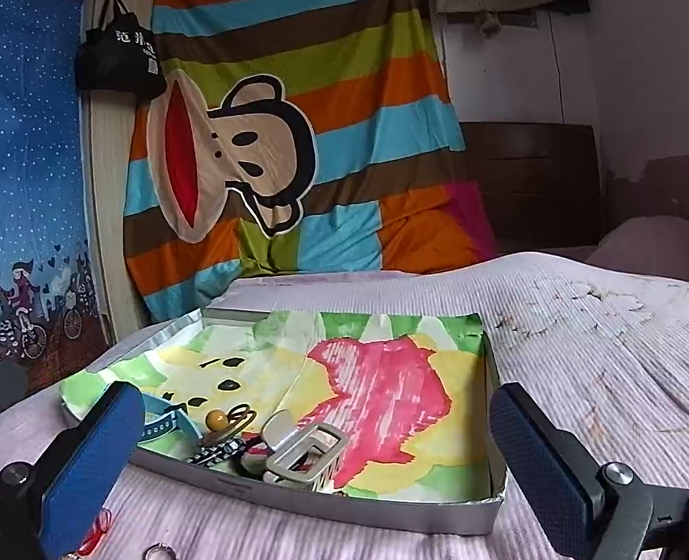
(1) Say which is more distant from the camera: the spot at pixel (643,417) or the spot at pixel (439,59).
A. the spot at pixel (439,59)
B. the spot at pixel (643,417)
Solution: A
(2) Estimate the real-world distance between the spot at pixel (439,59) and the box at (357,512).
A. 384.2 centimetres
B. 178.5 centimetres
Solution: B
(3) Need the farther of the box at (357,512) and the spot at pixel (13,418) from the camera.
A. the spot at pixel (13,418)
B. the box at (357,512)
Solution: A
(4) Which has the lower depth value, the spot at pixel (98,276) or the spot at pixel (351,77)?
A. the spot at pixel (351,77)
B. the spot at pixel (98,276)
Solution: B
